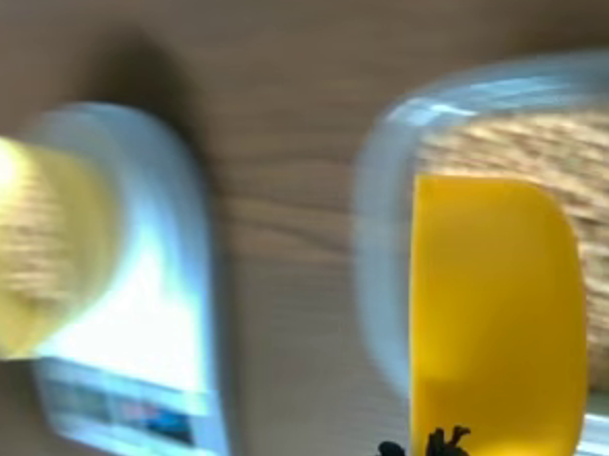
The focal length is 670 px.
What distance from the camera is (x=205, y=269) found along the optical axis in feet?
1.231

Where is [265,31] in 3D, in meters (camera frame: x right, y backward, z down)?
(-0.018, -0.348, -0.098)

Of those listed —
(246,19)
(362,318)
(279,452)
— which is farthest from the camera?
(279,452)

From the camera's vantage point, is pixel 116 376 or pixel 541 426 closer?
pixel 541 426

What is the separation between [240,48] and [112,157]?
3.49 inches

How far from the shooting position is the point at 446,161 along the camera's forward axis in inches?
9.15

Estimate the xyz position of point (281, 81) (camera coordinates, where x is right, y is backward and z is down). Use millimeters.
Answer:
(-10, -345, -73)

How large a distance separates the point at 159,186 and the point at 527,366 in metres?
0.282

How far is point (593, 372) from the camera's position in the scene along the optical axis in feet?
0.700

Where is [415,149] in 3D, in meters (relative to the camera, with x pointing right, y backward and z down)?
(0.039, -0.230, -0.027)

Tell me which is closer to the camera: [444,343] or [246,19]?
[444,343]

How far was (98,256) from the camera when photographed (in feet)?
1.173

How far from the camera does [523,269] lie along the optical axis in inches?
4.45

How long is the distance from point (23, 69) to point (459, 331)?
44.8 centimetres

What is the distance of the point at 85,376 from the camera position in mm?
454

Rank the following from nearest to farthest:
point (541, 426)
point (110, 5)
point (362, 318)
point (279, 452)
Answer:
point (541, 426) → point (362, 318) → point (279, 452) → point (110, 5)

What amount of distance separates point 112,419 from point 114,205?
0.159 m

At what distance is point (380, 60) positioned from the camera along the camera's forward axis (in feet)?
1.008

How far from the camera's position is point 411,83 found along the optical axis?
0.979ft

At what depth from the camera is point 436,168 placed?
234 millimetres

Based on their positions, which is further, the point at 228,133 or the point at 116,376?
the point at 116,376

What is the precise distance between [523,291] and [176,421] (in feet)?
1.084

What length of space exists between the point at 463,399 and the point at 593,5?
0.197 m
